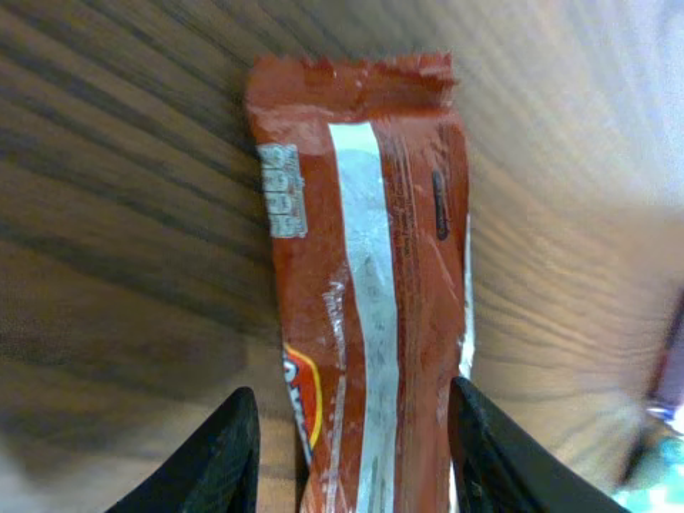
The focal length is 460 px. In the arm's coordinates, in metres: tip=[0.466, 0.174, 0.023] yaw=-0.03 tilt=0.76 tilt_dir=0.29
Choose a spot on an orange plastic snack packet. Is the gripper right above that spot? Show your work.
Orange plastic snack packet: at (355, 123)
Spot straight below the gripper: (286, 390)
Offset right in the image ≈ 0.018 m
Offset up in the image ≈ 0.061 m
Image right, in the arm's axes = (cos(yaw), sin(yaw)) = (cos(-0.03), sin(-0.03)) = (1.000, -0.030)
Image up, in the arm's axes = (-sin(yaw), cos(yaw)) = (0.030, 1.000)
Move = offset right × image right + offset up × image up = 0.018 × (1.000, -0.030) + 0.061 × (0.030, 1.000) = (0.020, 0.060) m
Goal = tip + move = (0.466, 0.174) + (0.020, 0.060) = (0.486, 0.234) m
Distance to move = √(0.020² + 0.060²) = 0.063 m
Lined up (within 0.02 m)? 0.063 ≥ 0.02, so no
